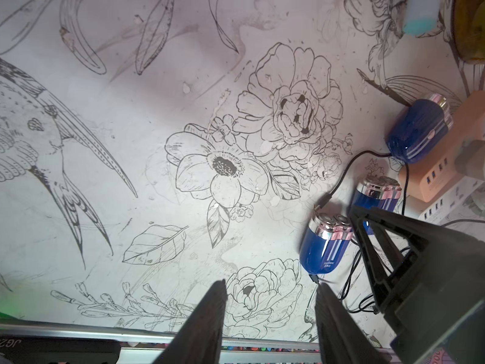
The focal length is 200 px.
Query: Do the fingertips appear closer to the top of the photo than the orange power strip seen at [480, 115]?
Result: no
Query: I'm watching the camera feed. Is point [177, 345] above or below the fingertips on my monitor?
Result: below
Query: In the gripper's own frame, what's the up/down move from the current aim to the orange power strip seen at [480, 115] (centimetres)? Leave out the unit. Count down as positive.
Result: -3.8
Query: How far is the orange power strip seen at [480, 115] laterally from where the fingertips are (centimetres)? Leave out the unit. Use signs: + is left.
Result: -26.5
